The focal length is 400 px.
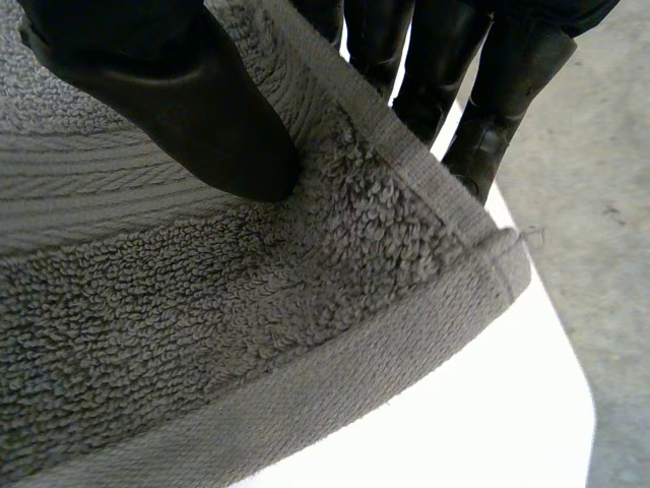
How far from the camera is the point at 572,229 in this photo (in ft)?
1.66

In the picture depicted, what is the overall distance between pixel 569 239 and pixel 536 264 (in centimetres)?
5.3

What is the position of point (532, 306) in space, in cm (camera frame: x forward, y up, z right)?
(49.3, -8.2, 26.2)

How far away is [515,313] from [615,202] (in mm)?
183

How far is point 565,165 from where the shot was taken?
495 millimetres

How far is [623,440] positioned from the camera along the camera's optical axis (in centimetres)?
52.4

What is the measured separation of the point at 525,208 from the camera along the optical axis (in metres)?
0.54

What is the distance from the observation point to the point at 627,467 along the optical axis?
52.8cm

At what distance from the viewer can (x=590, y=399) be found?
517 millimetres

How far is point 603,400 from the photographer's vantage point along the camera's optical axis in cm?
52.8

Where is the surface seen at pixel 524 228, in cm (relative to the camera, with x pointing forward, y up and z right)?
(54.1, 1.7, 27.6)

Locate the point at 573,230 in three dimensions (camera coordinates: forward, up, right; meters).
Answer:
(0.506, 0.013, 0.321)

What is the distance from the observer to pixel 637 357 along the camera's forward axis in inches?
19.43

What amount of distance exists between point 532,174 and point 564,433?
30.9 cm

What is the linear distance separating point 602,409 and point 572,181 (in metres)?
0.31

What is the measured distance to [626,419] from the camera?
0.52m

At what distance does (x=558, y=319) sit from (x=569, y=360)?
2.06 inches

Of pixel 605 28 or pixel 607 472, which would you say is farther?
pixel 607 472

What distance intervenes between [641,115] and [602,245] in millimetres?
154
